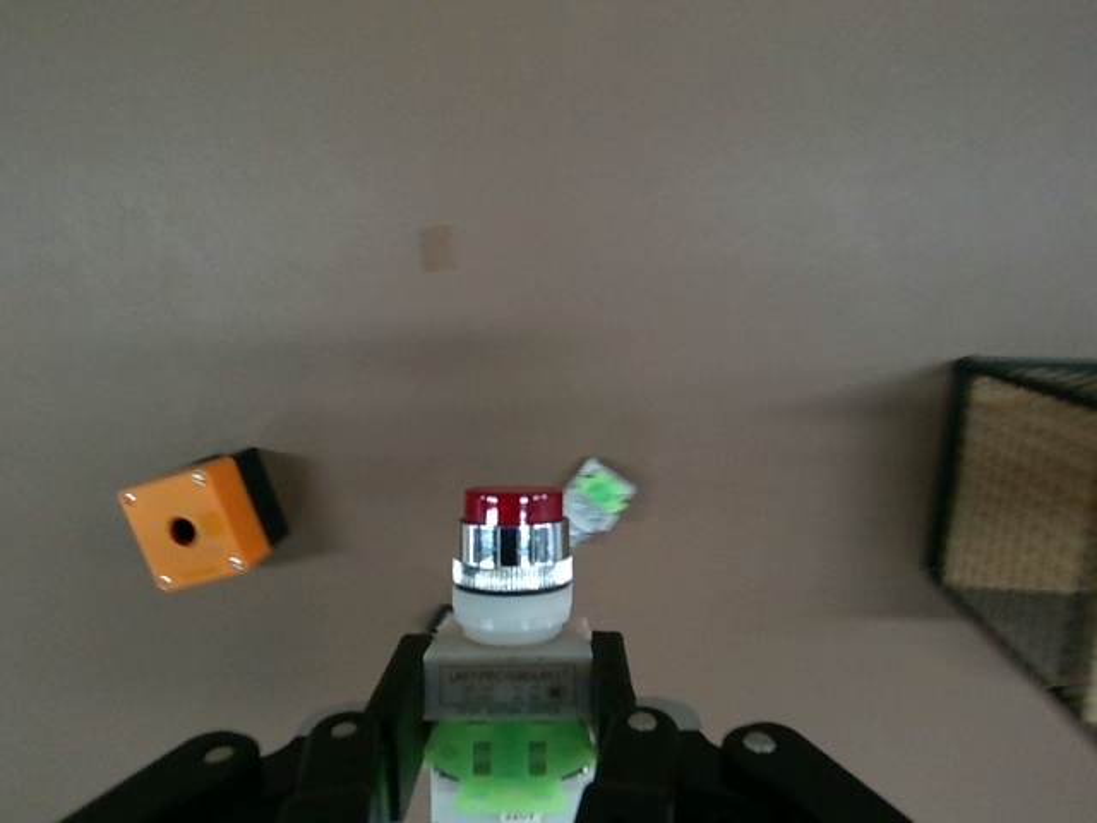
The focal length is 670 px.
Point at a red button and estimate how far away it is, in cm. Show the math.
Pixel: (489, 504)
Opposite edges: (465, 506), (563, 506)
Span in pixels = 563 - 465 = 98 px
Actual span ≈ 2.4 cm
Depth = focal length * actual span / span in pixels = 670 * 2.4 / 98 = 16.4 cm
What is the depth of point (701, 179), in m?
0.428
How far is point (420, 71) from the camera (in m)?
0.430
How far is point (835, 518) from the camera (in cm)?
47.1
